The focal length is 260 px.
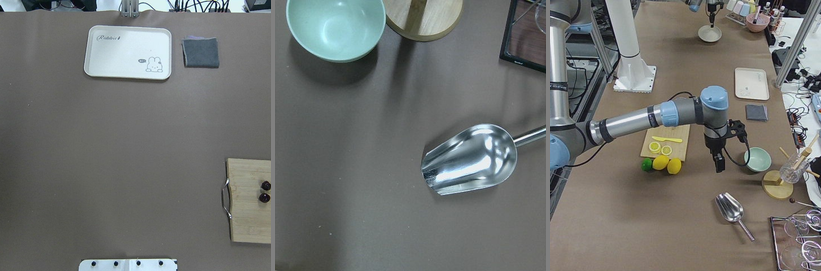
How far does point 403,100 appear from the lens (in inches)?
16.78

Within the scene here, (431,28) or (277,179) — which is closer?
(277,179)

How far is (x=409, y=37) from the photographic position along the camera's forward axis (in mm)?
434

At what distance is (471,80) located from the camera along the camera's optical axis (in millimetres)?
446

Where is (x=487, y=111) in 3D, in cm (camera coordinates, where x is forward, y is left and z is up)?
(44.6, -13.3, 4.2)

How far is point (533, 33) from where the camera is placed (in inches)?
18.36

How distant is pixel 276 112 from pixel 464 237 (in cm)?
35.2

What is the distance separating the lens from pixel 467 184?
16.17 inches

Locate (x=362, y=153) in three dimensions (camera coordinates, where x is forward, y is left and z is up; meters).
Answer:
(0.410, 0.075, -0.029)

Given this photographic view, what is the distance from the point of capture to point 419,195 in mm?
417

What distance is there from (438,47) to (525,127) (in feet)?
0.678

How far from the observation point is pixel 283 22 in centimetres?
40.9

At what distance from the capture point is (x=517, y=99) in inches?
17.95

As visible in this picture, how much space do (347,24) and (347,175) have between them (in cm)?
23.7

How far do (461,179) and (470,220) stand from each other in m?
0.073

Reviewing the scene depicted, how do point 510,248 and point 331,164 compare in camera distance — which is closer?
point 331,164

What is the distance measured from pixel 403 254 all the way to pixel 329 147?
0.660 ft

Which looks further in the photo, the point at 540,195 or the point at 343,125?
the point at 540,195

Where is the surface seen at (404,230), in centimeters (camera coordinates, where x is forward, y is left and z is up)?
(40.9, 0.9, -14.8)

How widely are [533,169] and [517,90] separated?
0.466 feet

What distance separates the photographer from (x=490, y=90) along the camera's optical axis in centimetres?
45.0
